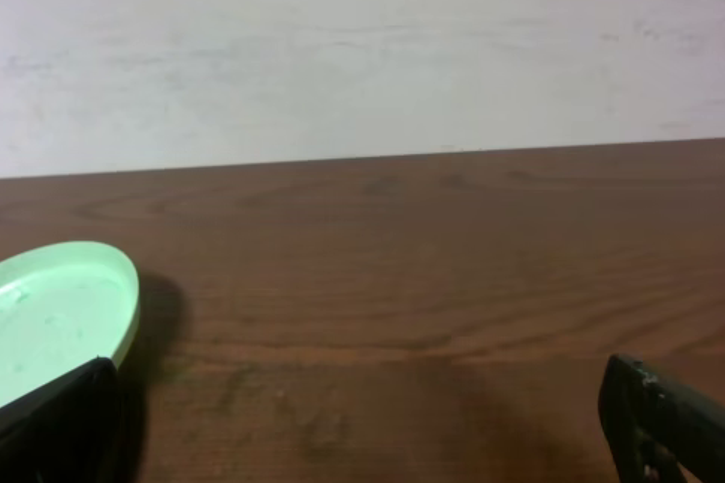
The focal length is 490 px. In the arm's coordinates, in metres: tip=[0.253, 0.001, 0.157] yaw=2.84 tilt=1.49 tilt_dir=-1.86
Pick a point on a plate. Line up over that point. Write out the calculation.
Plate: pixel (42, 313)
Spot straight below the gripper: below the image
Gap right in the image ~ -0.240 m
Gap up in the image ~ 0.205 m
Image right, in the arm's axes = (cos(yaw), sin(yaw)) = (cos(2.84), sin(2.84)) = (-0.955, 0.297)
Image up, in the arm's axes = (-sin(yaw), cos(yaw)) = (-0.297, -0.955)
Move = gap right * image right + gap up * image up = -0.240 * (-0.955, 0.297) + 0.205 * (-0.297, -0.955) = (0.168, -0.267) m
New position = tip + move = (0.253, 0.001) + (0.168, -0.267) = (0.421, -0.266) m
Distance to move = sqrt(0.168**2 + (-0.267)**2) = 0.315 m
Lined up before the move (within 0.02 m)? 0.315 >= 0.02, so no
